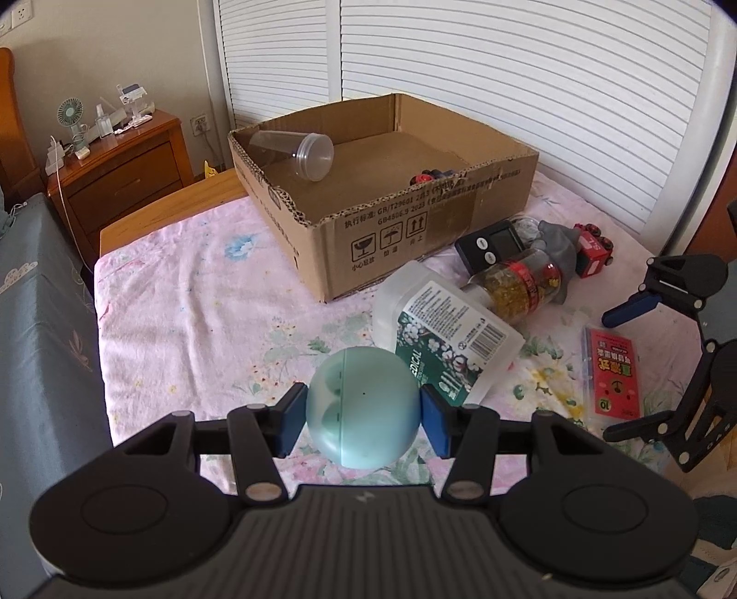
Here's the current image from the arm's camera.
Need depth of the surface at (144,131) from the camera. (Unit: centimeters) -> The depth is 77.2cm.
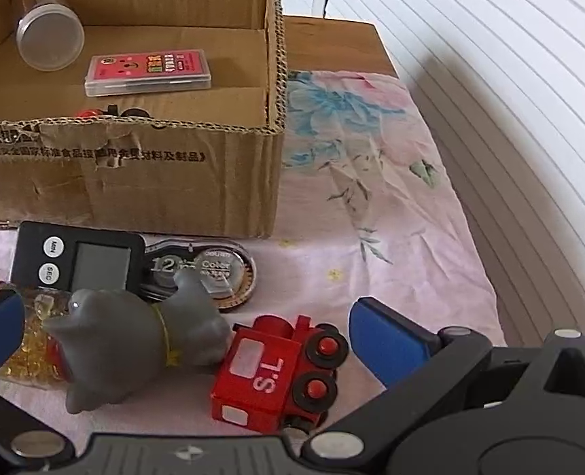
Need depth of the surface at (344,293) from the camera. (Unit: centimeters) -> The depth is 26.5cm.
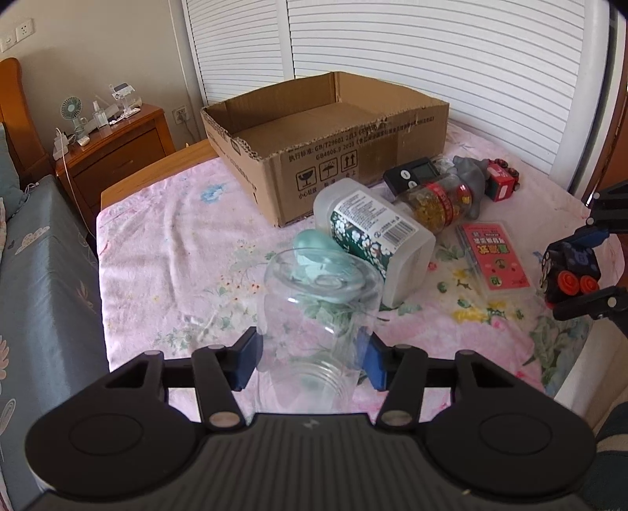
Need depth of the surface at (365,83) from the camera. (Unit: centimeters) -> The depth is 39.3cm.
